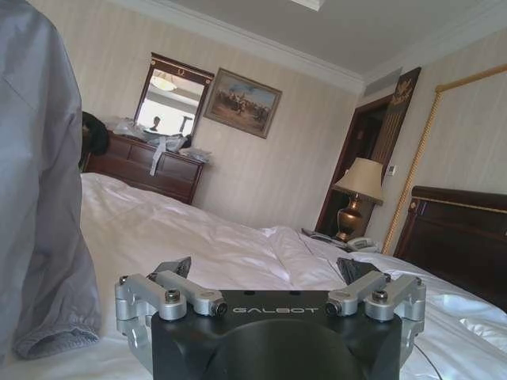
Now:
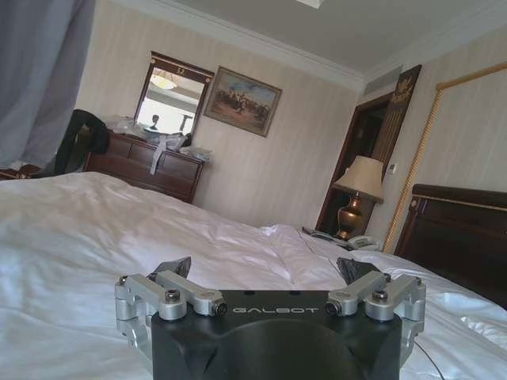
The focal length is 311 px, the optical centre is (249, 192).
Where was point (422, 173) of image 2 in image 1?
[421, 175]
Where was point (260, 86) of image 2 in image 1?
[260, 88]
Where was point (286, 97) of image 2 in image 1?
[286, 99]
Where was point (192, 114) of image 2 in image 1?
[192, 115]
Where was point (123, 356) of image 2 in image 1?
[121, 357]
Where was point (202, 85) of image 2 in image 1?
[202, 86]
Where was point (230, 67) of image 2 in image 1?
[230, 69]
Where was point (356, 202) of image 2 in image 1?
[355, 203]
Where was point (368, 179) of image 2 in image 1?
[368, 180]
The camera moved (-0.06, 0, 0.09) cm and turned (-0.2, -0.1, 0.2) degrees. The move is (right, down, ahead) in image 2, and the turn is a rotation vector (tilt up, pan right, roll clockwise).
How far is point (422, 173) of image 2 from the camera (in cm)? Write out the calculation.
In image 1: (421, 175)
Lens distortion: small
With the camera's turn undone = (421, 175) rotated by (0.2, 0.1, -0.2) degrees = (422, 173)
Parallax in x = 422 - 422 = 0 px, too small to triangulate
Depth: about 228.0 cm
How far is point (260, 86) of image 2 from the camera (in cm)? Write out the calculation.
In image 1: (260, 88)
Lens distortion: small
With the camera's turn undone = (260, 88) rotated by (0.2, 0.1, -0.2) degrees = (260, 87)
Parallax in y = 87 - 86 = 1 px, too small to triangulate
Depth: about 377.7 cm
